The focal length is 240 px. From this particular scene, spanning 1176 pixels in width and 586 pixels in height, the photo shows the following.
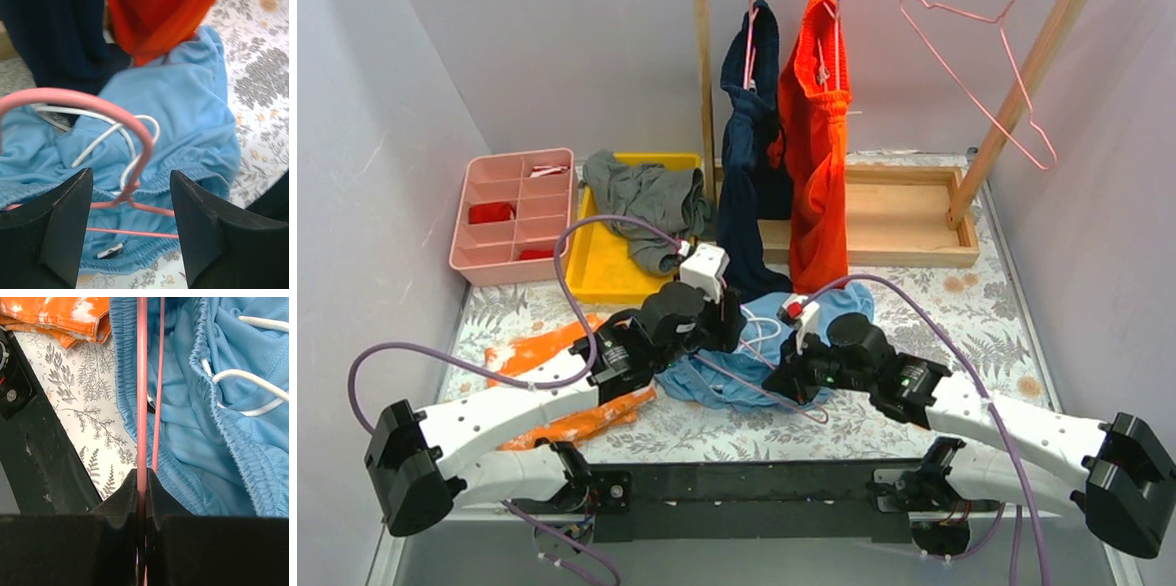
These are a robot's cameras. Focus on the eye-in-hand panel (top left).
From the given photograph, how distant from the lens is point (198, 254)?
91 mm

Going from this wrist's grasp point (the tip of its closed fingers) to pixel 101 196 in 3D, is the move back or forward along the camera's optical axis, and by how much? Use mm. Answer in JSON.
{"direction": "forward", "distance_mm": 93}

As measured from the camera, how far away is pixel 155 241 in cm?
28.5

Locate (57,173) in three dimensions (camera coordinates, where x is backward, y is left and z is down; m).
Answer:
(-0.274, 0.104, 0.035)

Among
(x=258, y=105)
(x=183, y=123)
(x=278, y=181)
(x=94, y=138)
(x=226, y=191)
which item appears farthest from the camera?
(x=258, y=105)

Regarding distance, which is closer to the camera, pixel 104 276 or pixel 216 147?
pixel 104 276

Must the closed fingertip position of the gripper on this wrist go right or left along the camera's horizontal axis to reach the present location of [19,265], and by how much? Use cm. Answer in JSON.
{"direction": "left", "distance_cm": 2.4}

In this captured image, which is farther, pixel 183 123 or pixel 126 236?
pixel 183 123

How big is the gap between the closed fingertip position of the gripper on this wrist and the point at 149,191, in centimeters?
14.2

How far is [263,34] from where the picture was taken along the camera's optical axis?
17.99 inches

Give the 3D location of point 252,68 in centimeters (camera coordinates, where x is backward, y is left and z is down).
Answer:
(-43.1, -19.2, -13.6)

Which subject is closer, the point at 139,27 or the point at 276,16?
the point at 139,27

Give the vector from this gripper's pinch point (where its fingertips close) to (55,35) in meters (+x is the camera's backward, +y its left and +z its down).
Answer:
(-0.039, 0.064, -0.108)

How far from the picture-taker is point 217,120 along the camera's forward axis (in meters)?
0.35

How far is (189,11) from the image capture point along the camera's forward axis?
245mm

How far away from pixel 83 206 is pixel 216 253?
0.250ft

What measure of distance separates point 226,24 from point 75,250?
464 mm

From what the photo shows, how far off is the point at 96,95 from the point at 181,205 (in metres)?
0.23

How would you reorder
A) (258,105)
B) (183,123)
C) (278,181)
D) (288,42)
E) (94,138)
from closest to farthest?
(278,181) → (94,138) → (183,123) → (258,105) → (288,42)

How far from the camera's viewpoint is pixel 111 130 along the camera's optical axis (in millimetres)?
277

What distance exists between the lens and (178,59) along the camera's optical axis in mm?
351

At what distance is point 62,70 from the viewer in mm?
250

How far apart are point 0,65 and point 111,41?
0.17 m

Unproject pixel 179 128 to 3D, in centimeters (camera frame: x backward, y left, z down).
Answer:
(-32.7, -4.7, -2.1)

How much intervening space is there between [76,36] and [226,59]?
30.8 cm

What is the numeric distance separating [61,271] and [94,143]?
0.626 feet

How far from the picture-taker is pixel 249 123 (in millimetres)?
403
